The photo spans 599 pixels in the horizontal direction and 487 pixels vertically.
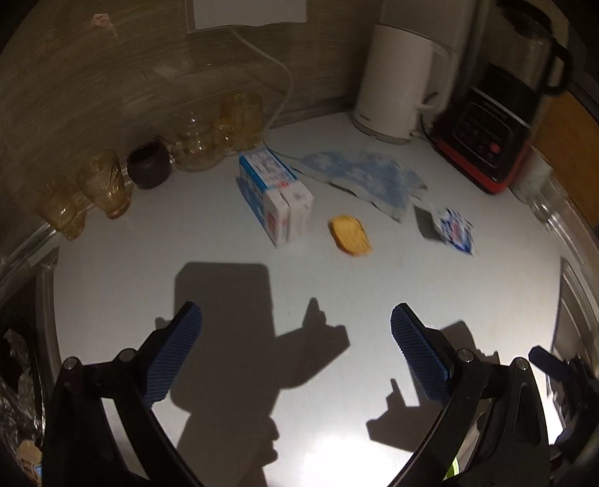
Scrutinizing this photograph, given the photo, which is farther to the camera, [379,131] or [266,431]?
[379,131]

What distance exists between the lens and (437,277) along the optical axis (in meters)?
0.259

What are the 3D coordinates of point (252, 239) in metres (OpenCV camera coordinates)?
(-0.055, -0.005, 0.274)

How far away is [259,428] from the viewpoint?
156mm

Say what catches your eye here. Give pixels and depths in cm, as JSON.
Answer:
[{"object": "blue cloth-like sheet", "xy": [360, 182], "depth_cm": 33.3}, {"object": "yellow food scrap", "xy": [350, 234], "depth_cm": 27.4}, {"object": "blue-and-white carton", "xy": [275, 198], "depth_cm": 22.5}, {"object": "crumpled blue-and-white wrapper", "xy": [455, 230], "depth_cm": 28.2}, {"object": "dark pot", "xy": [149, 166], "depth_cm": 28.4}, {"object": "white kettle", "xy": [399, 83], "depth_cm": 33.9}]

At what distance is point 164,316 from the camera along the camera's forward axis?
20.9 cm

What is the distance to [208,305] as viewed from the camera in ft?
0.728

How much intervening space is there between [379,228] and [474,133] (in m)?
0.337

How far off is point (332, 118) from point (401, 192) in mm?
289

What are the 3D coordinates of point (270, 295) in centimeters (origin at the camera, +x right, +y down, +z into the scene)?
(-2.9, 5.3, 23.5)

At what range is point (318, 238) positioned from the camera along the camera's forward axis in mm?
281

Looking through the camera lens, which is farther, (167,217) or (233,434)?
(167,217)

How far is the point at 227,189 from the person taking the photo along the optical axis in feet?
1.057

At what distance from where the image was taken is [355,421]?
0.536 feet

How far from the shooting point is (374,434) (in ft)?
0.507

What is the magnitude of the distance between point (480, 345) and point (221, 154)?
47.1cm

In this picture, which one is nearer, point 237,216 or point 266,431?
point 266,431

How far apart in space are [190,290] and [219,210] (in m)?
0.118
